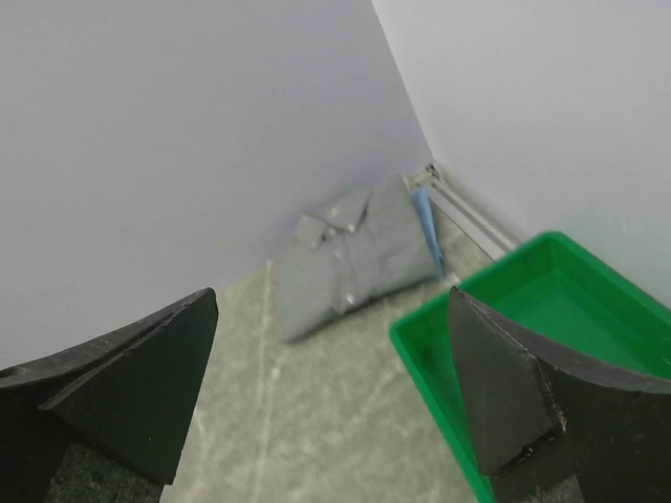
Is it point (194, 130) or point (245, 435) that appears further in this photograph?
point (194, 130)

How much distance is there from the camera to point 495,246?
61.2cm

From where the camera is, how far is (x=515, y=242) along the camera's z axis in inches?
24.14

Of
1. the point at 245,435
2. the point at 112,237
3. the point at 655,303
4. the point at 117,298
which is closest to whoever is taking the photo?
the point at 655,303

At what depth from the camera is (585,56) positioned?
317mm

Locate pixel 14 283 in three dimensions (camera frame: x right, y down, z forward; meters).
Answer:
(-0.581, 0.059, 0.718)

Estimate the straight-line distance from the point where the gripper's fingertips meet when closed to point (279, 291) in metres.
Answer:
0.574

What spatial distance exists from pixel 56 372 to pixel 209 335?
0.069 meters

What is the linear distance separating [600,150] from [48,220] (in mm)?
785

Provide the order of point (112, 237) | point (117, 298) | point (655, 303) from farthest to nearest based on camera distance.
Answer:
point (117, 298)
point (112, 237)
point (655, 303)

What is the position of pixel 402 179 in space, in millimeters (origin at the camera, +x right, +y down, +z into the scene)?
(101, -121, 713)

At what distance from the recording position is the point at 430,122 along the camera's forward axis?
720 mm

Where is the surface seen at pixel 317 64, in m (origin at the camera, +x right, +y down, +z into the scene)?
(-0.043, -0.303, 0.670)

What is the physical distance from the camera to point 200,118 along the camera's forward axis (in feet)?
2.175

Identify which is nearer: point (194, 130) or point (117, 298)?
point (194, 130)

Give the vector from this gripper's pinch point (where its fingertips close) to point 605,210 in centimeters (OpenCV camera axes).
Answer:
(26.5, -5.8, 25.5)

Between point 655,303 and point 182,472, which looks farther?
point 182,472

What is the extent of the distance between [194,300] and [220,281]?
0.742 meters

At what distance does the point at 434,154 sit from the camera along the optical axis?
0.809 m

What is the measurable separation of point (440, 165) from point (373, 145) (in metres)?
0.140

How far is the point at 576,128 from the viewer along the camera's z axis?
1.230 feet

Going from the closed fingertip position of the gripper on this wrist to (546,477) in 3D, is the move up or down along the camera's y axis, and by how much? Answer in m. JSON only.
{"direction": "down", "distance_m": 0.024}

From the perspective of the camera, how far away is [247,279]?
0.837 m

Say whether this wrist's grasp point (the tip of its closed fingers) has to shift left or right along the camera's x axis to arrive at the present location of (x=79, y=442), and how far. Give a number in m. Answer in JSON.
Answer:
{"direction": "left", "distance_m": 0.043}

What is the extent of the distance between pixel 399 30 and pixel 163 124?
39.5 centimetres

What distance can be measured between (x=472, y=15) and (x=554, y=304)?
0.347 meters

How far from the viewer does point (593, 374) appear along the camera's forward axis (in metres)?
0.074
